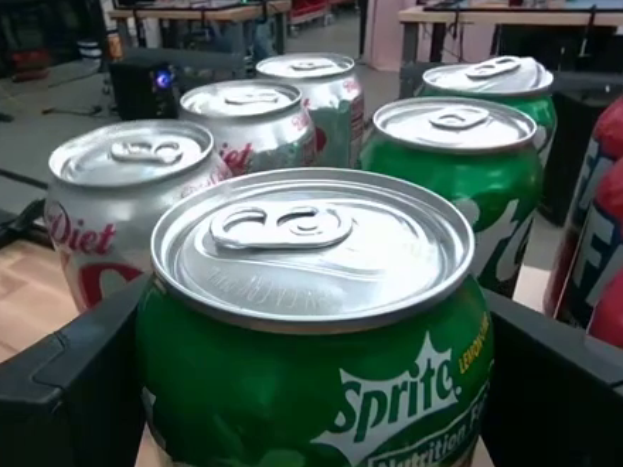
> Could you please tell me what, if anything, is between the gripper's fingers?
A green Sprite can is between the gripper's black fingers.
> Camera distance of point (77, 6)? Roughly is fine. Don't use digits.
Four hundred sixty-seven centimetres.
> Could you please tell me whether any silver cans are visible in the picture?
Yes, there are silver cans in the picture.
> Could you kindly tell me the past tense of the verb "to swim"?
The past tense of "to swim" is "swam".
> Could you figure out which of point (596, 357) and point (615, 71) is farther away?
Point (615, 71).
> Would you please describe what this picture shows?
A green Sprite can sits between black gripper fingers, with more green cans, silver Diet cans and some red and blue cans around it, and desks in the background.
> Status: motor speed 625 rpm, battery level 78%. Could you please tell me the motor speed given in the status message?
625 rpm
